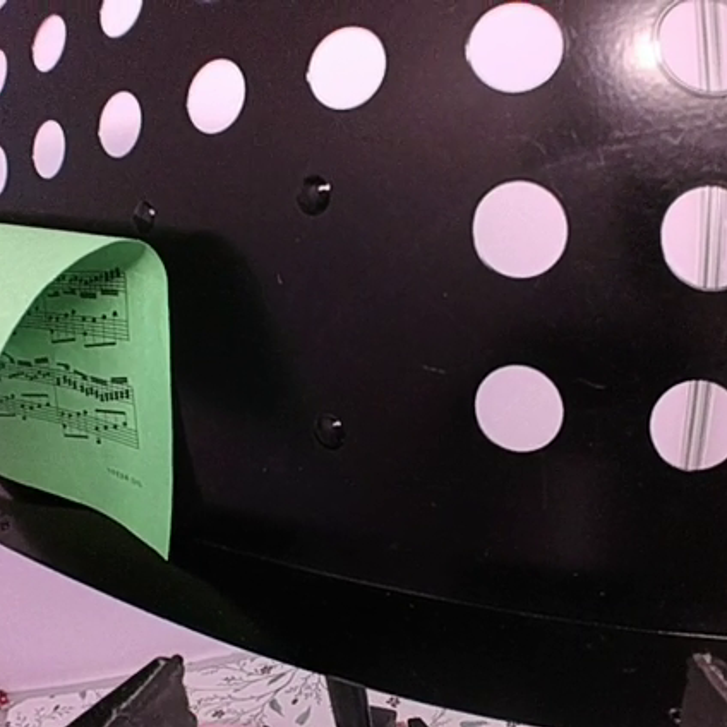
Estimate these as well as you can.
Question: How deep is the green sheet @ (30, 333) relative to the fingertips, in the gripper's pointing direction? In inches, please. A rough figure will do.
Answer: About 5 inches, forward only.

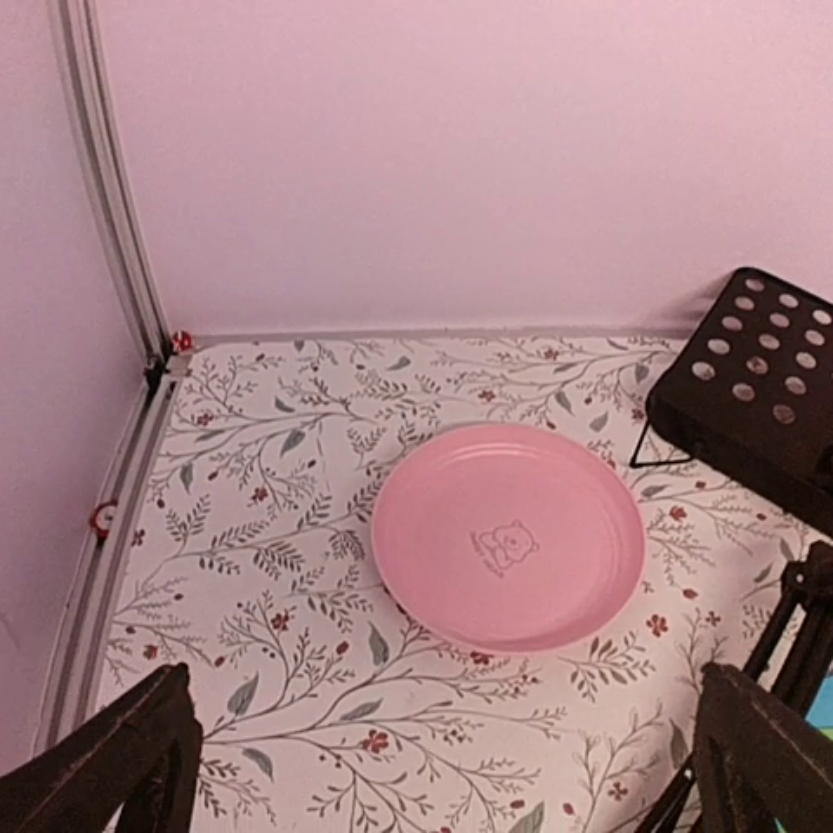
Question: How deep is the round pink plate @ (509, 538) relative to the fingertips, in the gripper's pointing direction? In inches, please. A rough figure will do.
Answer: About 11 inches, forward only.

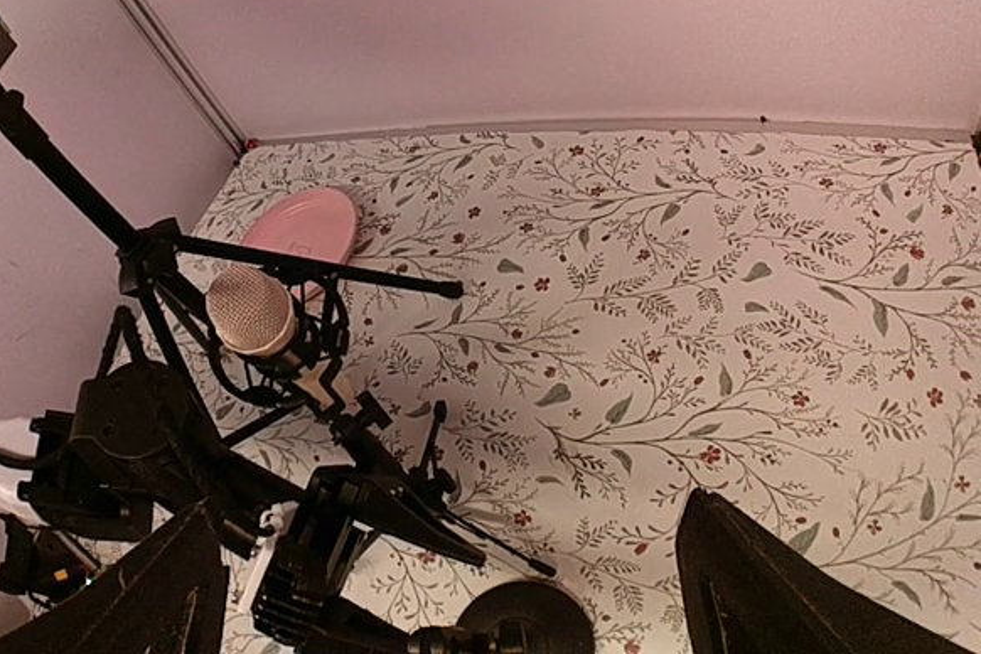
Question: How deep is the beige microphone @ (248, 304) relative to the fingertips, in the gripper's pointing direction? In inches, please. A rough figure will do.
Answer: About 9 inches, forward only.

